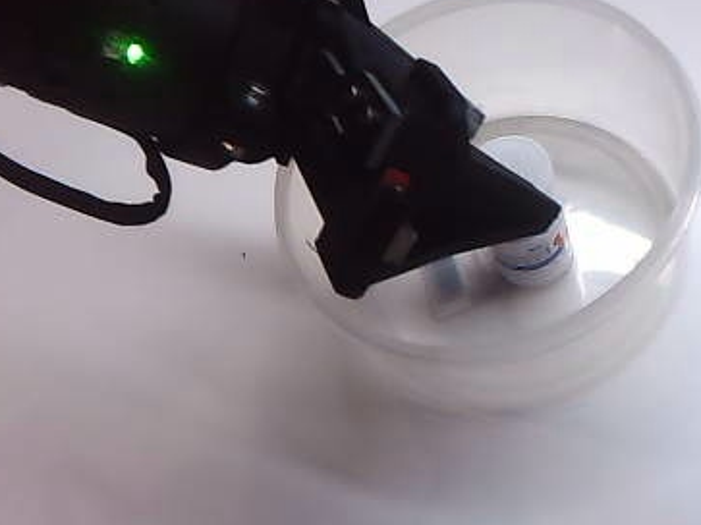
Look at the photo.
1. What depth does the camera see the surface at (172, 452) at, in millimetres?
Its depth is about 381 mm.
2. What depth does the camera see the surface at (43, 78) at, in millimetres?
Its depth is about 217 mm.
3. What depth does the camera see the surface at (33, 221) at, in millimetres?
Its depth is about 474 mm.
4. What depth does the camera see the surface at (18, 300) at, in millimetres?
Its depth is about 452 mm.
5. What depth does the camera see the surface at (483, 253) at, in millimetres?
Its depth is about 372 mm.
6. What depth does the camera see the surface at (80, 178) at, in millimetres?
Its depth is about 476 mm.
